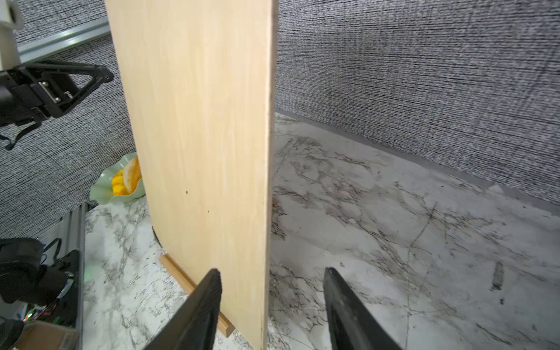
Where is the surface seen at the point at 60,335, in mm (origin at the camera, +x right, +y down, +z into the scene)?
(-373, 271, 344)

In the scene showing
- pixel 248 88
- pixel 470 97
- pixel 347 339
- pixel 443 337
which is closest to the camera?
pixel 347 339

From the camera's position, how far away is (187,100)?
197 mm

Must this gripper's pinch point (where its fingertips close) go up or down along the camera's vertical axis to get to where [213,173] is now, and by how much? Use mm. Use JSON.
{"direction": "up", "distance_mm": 47}

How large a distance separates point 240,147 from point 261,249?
8.9 centimetres

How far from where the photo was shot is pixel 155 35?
205 millimetres

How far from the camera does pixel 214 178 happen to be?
8.04 inches

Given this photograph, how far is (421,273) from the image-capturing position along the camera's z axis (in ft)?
0.99

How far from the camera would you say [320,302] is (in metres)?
0.31

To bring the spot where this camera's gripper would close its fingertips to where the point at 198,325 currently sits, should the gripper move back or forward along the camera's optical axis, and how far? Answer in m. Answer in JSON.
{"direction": "back", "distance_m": 0.027}

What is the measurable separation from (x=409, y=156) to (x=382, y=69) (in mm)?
198

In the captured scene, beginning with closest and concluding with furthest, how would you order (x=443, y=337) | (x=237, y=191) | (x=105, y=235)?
(x=237, y=191) < (x=443, y=337) < (x=105, y=235)

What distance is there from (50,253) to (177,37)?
701mm

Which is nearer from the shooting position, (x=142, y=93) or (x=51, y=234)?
(x=142, y=93)

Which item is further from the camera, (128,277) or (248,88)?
(128,277)

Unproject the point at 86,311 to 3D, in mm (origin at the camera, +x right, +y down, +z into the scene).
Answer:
(-380, 271, 399)

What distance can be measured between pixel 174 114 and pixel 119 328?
0.40m

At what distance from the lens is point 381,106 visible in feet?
1.49

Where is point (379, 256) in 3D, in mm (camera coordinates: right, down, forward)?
(182, 138, 332)

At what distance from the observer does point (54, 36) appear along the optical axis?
19.24 inches

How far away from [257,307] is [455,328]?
260 mm

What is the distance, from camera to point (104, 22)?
532 mm

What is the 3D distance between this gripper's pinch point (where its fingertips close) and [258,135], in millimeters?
92

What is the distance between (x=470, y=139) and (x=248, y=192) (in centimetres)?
45.7

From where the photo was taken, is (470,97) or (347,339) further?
(470,97)

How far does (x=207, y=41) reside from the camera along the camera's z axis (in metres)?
0.16

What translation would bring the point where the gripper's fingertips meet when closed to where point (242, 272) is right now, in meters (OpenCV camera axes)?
(-0.034, 0.054, 0.120)
